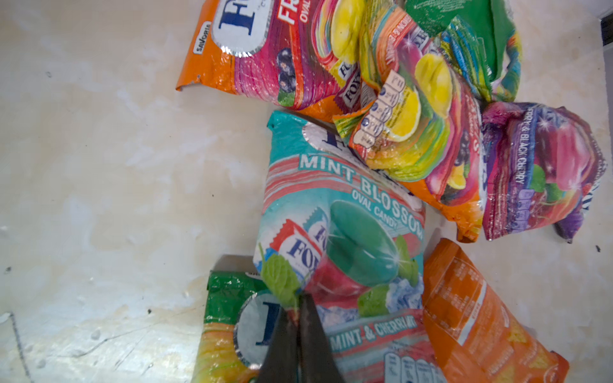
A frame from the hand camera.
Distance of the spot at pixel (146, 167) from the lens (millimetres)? 130mm
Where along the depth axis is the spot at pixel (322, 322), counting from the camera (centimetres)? 9.2cm
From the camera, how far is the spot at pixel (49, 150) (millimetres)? 118mm
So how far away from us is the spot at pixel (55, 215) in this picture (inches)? 4.5in
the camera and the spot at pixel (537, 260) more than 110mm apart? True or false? true
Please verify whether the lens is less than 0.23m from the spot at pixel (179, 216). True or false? true
